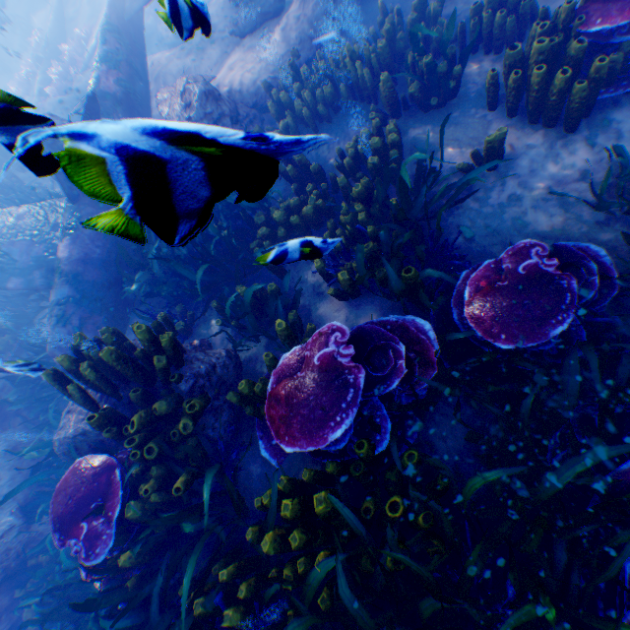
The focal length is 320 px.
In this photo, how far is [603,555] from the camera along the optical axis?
2.09 m

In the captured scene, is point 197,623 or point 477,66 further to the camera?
point 477,66

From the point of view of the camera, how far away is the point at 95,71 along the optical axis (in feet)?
22.8

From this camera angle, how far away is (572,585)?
1.87 meters

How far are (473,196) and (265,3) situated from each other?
22.2ft

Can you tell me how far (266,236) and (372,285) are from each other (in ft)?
6.29

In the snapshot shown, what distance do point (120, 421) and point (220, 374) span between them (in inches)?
47.8

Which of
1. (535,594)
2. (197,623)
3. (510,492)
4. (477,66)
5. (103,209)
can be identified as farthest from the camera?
(103,209)

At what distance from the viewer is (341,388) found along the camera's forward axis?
2537mm

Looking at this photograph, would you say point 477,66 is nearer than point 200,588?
No

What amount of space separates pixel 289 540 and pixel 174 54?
1141 centimetres

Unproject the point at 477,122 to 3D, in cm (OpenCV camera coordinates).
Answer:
(227, -268, 439)

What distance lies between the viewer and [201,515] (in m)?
2.91

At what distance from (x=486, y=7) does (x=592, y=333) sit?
15.3ft

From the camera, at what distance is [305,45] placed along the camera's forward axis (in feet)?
20.6

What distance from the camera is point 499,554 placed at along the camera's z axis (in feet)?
7.55

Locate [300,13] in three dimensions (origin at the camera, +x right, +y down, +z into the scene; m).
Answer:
(-0.28, -5.93, 6.20)

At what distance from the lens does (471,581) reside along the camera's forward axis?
6.28ft

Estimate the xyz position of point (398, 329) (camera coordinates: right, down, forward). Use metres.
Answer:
(0.82, 0.14, 3.10)

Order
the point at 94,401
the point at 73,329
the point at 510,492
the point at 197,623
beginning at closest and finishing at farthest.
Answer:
the point at 510,492 → the point at 197,623 → the point at 94,401 → the point at 73,329

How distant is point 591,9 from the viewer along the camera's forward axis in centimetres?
343

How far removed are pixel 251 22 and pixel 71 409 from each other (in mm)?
8575

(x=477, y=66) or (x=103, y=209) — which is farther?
(x=103, y=209)
